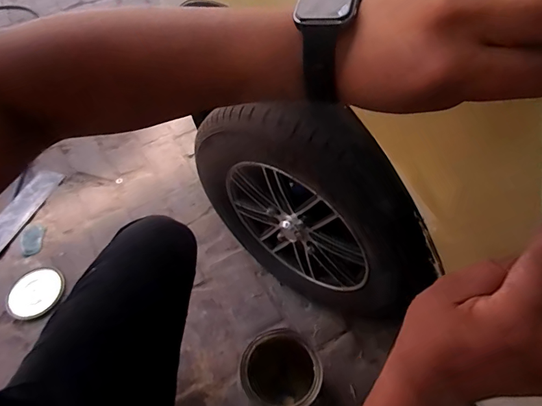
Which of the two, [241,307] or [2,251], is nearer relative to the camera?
[241,307]

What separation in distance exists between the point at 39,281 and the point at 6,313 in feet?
0.352

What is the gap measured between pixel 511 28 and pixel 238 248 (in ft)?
3.172

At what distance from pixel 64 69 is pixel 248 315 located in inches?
32.21

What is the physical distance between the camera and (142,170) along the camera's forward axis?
1315mm

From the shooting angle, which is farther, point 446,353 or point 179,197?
point 179,197

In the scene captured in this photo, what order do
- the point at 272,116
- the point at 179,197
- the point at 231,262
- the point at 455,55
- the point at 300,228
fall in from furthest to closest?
the point at 179,197 > the point at 231,262 > the point at 300,228 > the point at 272,116 > the point at 455,55

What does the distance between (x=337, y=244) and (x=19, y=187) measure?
105.7 cm

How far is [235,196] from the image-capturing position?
2.932ft

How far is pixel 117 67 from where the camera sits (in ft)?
0.948

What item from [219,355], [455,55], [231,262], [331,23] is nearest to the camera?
[455,55]

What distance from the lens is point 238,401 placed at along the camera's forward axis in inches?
34.93

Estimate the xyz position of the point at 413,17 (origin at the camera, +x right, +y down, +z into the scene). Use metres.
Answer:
(0.072, -0.094, 0.208)

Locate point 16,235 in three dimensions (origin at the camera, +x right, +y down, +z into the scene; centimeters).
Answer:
(-75.4, 9.5, 116.2)

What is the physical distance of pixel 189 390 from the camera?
90.0cm

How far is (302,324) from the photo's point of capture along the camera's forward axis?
0.980 metres

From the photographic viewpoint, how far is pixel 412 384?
28.4 cm

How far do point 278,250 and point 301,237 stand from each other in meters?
0.135

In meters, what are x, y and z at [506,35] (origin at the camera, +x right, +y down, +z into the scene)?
(0.111, -0.079, 0.197)

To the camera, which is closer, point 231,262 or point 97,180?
point 231,262

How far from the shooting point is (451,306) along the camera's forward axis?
26.9 cm

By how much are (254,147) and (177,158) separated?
701mm

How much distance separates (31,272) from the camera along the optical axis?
1069 millimetres
